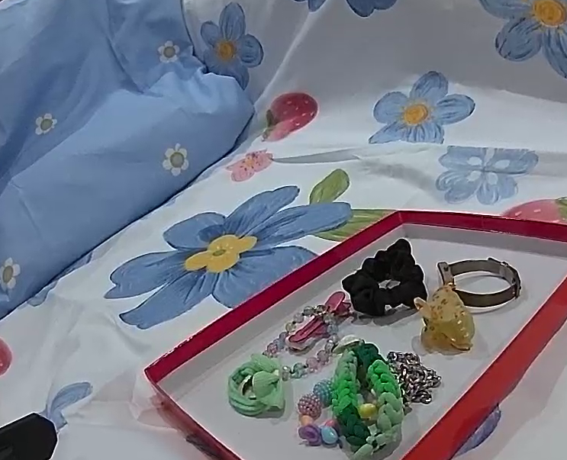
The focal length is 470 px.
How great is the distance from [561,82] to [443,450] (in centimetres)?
49.1

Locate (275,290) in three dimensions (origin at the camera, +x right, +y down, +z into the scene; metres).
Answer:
(-0.006, 0.049, 0.382)

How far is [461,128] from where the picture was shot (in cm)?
55.1

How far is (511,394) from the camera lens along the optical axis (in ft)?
0.69

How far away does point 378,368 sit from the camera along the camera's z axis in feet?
0.77

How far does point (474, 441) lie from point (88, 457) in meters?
0.20

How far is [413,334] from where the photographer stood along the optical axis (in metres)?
0.30

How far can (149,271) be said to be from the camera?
0.55 meters

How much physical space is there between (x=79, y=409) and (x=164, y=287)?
0.770 feet

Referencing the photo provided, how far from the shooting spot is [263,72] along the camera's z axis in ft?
2.66

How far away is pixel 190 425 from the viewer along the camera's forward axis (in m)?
0.25

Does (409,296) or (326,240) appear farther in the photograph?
(326,240)

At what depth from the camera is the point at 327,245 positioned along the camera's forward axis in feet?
1.50

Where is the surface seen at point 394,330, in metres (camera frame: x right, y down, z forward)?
(0.075, 0.068, 0.308)

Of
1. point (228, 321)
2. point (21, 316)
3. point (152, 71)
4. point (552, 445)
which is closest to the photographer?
point (552, 445)

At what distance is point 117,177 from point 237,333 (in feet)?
1.46

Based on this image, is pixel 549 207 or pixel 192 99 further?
pixel 192 99

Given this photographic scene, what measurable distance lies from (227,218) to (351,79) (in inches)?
11.30

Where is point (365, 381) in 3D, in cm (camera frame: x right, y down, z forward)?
(4.5, 8.3, 24.8)

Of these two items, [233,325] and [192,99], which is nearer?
[233,325]

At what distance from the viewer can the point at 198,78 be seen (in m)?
0.86

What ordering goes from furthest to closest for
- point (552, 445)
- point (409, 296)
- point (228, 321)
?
point (228, 321) > point (409, 296) > point (552, 445)

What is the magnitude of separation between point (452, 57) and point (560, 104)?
15.5cm
